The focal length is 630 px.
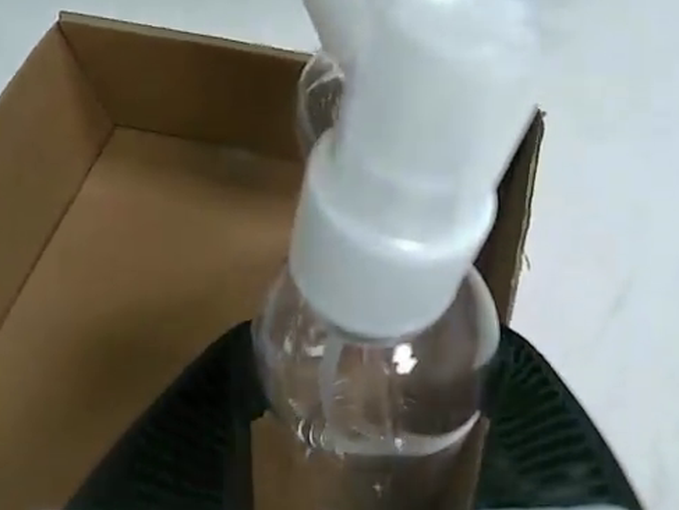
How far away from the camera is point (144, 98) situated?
212 mm

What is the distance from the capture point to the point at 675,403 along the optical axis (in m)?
0.19

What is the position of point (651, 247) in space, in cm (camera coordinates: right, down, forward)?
(10.7, -0.3, 21.6)

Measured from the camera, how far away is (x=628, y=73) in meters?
0.25

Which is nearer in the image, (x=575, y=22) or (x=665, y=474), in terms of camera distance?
(x=665, y=474)

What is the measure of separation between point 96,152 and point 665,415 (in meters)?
0.21

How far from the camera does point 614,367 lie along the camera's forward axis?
7.83 inches

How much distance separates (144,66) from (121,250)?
60mm

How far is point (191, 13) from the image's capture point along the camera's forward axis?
10.66 inches

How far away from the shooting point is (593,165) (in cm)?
23.1

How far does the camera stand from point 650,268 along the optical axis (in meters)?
0.21

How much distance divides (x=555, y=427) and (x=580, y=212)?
0.461 feet

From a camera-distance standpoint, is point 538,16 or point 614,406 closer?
point 614,406

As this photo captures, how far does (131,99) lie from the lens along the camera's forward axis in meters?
0.21

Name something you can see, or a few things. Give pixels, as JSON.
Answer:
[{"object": "clear bottle", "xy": [375, 386]}]

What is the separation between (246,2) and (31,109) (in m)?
0.12

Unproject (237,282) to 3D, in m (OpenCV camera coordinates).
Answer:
(-0.033, 0.009, 0.207)

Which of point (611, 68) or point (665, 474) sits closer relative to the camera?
point (665, 474)
